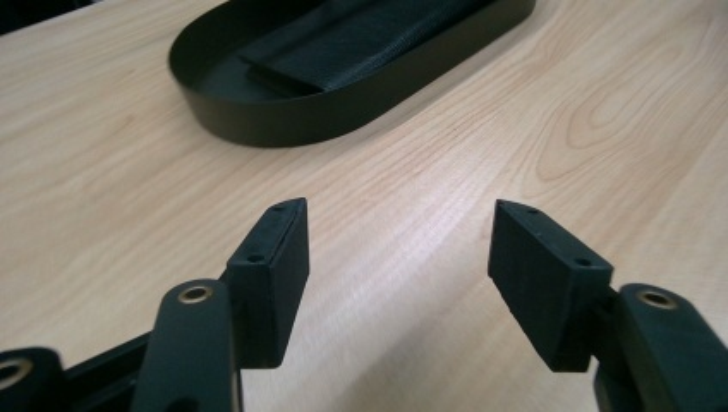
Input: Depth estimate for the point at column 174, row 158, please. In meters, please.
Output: It's roughly 0.214 meters from the lens.
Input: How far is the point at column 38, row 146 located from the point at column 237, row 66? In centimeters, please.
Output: That's roughly 13.5 centimeters.
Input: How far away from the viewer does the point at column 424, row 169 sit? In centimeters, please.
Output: Looks like 19.0 centimeters.
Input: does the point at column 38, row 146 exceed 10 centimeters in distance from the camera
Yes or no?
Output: yes
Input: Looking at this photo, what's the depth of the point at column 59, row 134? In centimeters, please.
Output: I'd say 23.9 centimeters.
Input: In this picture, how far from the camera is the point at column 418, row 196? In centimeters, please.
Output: About 17.9 centimeters.
